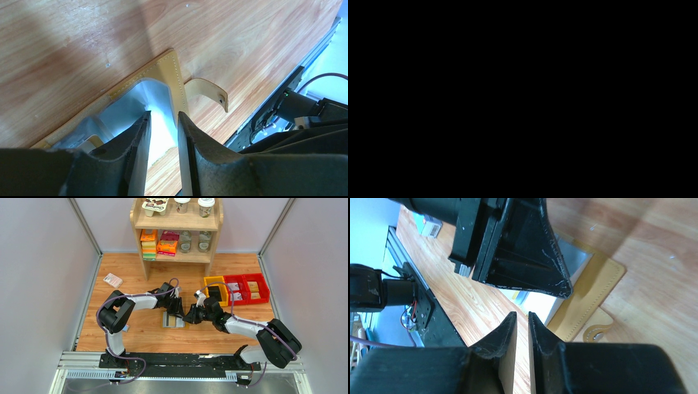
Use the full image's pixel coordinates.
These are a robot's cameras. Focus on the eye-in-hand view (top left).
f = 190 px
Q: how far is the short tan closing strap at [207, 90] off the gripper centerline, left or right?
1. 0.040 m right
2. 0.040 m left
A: 1
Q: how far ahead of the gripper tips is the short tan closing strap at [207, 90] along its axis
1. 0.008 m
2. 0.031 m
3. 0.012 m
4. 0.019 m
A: 2
